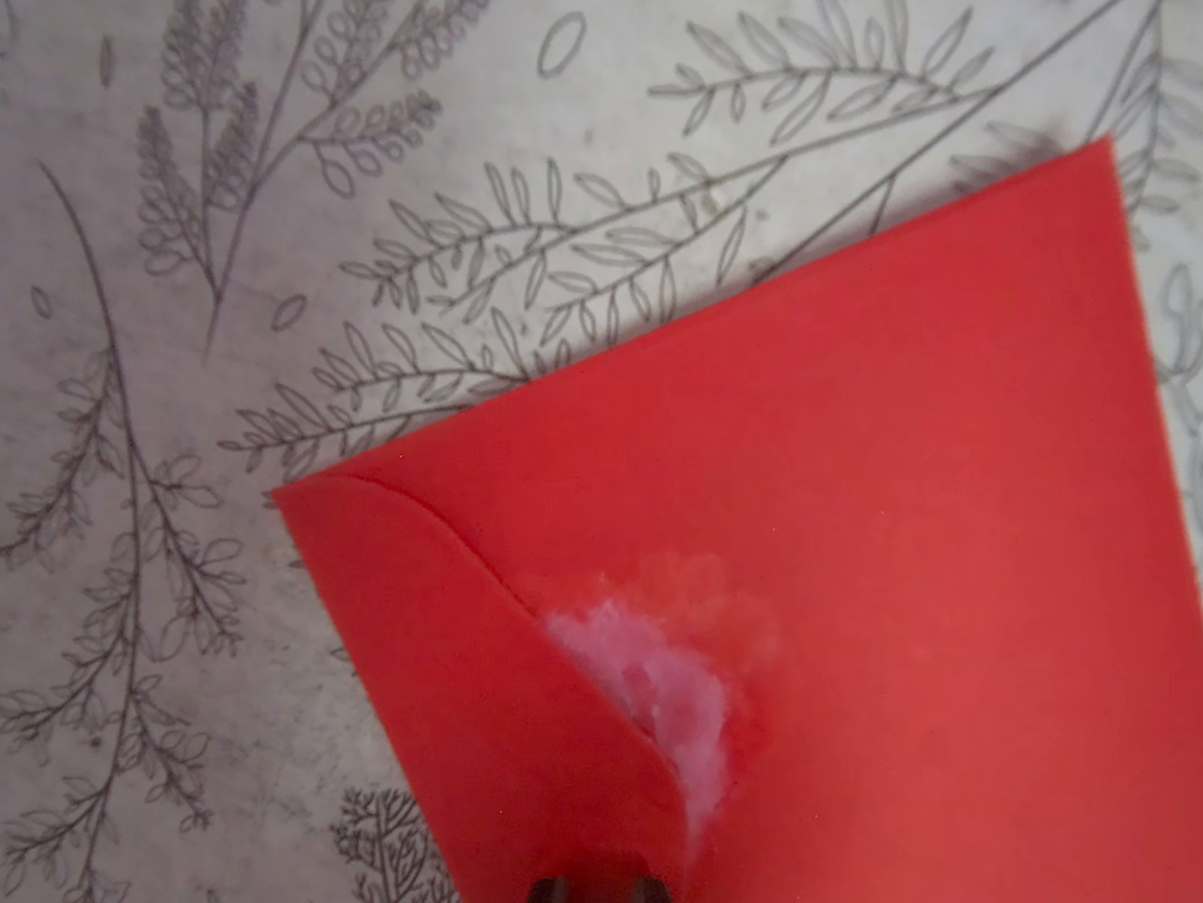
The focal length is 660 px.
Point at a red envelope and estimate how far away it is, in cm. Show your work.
Pixel: (838, 500)
Endpoints: (447, 862), (1187, 551)
Apparent size = sqrt((1187 - 447)**2 + (862 - 551)**2) = 803 px
True size ~ 10.7 cm
Distance from the camera = focal length * true size / apparent size = 660 * 10.7 / 803 = 8.8 cm
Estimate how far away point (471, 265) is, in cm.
8.3
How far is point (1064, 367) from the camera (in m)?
0.08
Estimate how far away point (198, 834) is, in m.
0.10
